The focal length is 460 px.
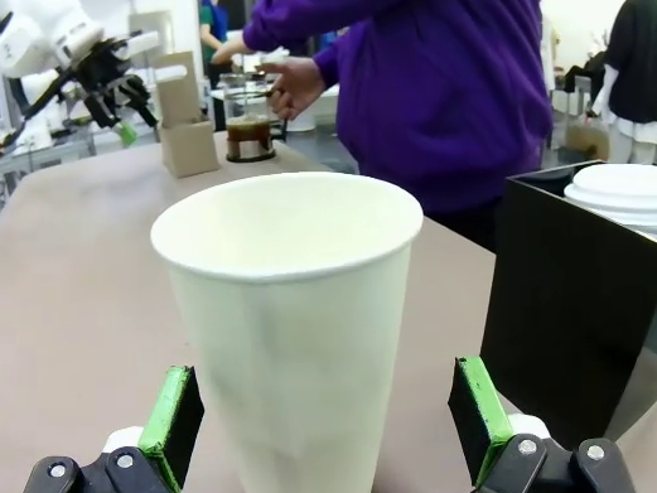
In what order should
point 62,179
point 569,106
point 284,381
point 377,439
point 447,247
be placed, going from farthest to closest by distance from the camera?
1. point 569,106
2. point 62,179
3. point 447,247
4. point 377,439
5. point 284,381

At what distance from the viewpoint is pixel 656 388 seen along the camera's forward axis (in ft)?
0.782

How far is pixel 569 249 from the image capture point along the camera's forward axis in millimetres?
215

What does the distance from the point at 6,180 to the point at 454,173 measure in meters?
2.354

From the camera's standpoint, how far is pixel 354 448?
6.08 inches

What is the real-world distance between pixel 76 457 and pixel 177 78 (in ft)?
2.377

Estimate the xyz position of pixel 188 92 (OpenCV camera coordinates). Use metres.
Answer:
(-0.265, -0.297, 0.821)

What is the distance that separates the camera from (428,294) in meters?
0.402

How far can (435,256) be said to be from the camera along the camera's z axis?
46.6 centimetres

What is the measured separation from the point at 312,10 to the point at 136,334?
482 mm

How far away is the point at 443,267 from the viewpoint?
1.455ft

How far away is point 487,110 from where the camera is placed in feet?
1.907

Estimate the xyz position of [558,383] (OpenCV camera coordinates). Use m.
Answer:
(0.135, 0.079, 0.237)

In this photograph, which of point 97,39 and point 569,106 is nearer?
point 97,39

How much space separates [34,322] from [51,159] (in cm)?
204.4

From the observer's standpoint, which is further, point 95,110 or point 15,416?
point 95,110

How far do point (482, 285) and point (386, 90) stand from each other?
0.348 metres

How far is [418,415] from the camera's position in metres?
0.273

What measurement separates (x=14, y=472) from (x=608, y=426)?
0.359 m

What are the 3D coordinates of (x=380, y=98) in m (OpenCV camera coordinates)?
(0.077, -0.214, 0.644)

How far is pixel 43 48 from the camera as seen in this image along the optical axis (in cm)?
60.4

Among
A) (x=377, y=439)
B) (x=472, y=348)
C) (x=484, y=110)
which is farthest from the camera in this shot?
(x=484, y=110)

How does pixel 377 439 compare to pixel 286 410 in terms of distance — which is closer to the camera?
pixel 286 410
